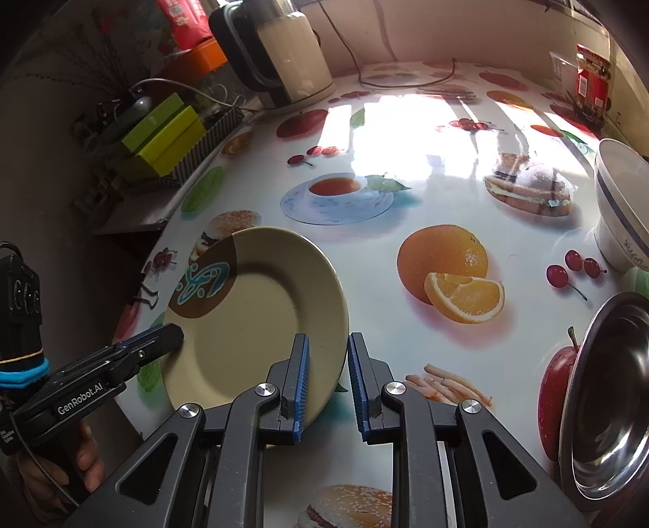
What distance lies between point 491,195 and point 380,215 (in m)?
0.098

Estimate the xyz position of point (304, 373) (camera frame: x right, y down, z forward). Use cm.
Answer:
(-0.8, 3.8, 9.3)

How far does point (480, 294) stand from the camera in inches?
5.34

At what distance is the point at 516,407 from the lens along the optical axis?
96 mm

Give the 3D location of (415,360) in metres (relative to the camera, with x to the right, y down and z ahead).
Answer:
(0.054, 0.049, 0.133)

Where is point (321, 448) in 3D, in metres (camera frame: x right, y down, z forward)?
(-0.002, 0.104, 0.125)

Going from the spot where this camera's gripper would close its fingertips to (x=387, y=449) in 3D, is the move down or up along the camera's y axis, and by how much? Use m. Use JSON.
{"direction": "down", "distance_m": 0.061}

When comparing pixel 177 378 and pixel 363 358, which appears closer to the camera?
pixel 363 358

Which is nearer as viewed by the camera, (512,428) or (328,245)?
(512,428)

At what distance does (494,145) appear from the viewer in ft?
0.610

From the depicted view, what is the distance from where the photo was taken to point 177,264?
0.260 meters

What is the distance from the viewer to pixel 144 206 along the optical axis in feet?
1.387

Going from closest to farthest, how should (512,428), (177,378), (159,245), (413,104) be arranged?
(512,428) → (177,378) → (413,104) → (159,245)

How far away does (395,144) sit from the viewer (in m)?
0.227

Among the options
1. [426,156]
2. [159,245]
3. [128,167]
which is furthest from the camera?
[128,167]

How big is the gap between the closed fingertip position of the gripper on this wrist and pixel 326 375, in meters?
0.019

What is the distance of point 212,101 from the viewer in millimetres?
424

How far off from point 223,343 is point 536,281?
0.710 feet

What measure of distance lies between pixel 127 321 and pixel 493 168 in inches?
17.95

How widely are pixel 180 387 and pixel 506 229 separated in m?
0.260

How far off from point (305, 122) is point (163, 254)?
27.6 cm

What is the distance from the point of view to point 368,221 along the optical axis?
192mm

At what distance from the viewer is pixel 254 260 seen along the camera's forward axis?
0.166 m

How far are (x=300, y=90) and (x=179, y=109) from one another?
25.3 cm

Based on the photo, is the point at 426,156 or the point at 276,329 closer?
the point at 276,329

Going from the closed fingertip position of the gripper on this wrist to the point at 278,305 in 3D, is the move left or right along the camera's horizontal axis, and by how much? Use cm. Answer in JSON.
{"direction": "left", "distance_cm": 2.9}

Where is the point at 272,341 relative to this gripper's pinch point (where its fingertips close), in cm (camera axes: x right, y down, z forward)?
(-3.1, 0.2, 1.3)
